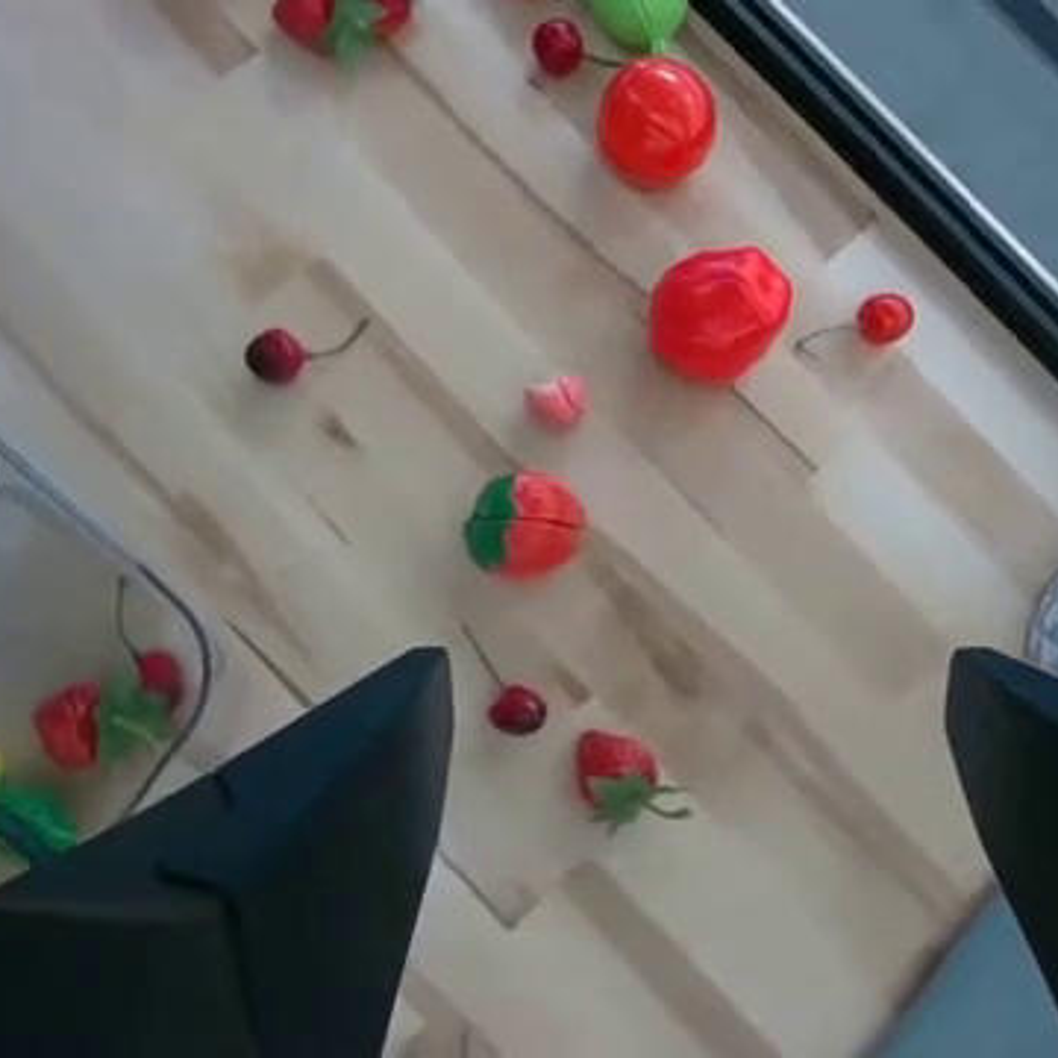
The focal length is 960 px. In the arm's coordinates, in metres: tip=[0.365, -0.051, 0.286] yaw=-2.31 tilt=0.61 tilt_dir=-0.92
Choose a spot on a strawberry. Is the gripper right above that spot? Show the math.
Strawberry: at (618, 768)
Where the gripper would land: (569, 736)
Offset right in the image ≈ 0.018 m
Offset up in the image ≈ -0.012 m
Image right, in the arm's axes = (cos(yaw), sin(yaw)) = (cos(-2.31), sin(-2.31)) = (-0.674, -0.739)
Image up, in the arm's axes = (-sin(yaw), cos(yaw)) = (0.739, -0.674)
Move = offset right * image right + offset up * image up = 0.018 * (-0.674, -0.739) + (-0.012) * (0.739, -0.674) = (-0.021, -0.005) m
Goal = tip + move = (0.365, -0.051) + (-0.021, -0.005) = (0.344, -0.056) m
Distance to move = sqrt((-0.021)^2 + (-0.005)^2) = 0.022 m
Lined up (within 0.02 m)? 0.022 >= 0.02, so no
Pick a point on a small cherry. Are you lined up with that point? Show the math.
Small cherry: at (277, 354)
Where the gripper would land: (569, 736)
Offset right in the image ≈ -0.125 m
Offset up in the image ≈ 0.152 m
Image right, in the arm's axes = (cos(yaw), sin(yaw)) = (cos(-2.31), sin(-2.31)) = (-0.674, -0.739)
Image up, in the arm's axes = (-sin(yaw), cos(yaw)) = (0.739, -0.674)
Move = offset right * image right + offset up * image up = -0.125 * (-0.674, -0.739) + 0.152 * (0.739, -0.674) = (0.197, -0.010) m
Goal = tip + move = (0.365, -0.051) + (0.197, -0.010) = (0.562, -0.061) m
Distance to move = sqrt(0.197^2 + (-0.010)^2) = 0.197 m
Lined up (within 0.02 m)? 0.197 >= 0.02, so no
